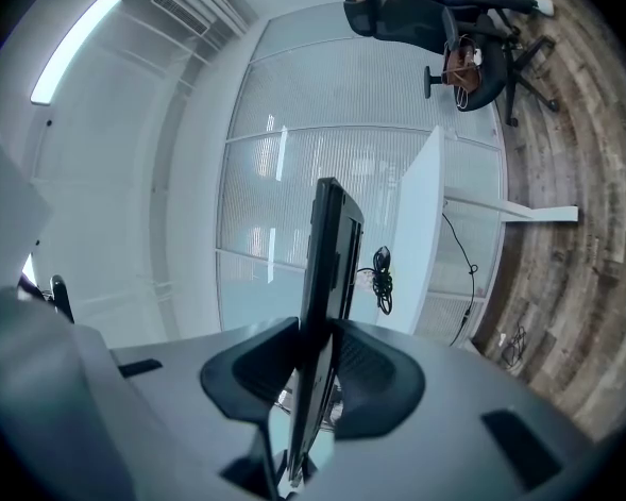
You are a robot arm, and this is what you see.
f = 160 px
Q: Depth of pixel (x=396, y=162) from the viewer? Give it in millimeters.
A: 823 millimeters
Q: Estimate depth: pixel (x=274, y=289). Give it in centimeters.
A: 123 centimeters
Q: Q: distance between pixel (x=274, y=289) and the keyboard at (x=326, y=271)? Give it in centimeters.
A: 122 centimeters
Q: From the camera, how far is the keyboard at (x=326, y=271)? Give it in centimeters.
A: 9 centimeters
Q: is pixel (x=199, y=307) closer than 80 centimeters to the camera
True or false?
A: false
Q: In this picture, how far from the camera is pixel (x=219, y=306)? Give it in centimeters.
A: 148 centimeters
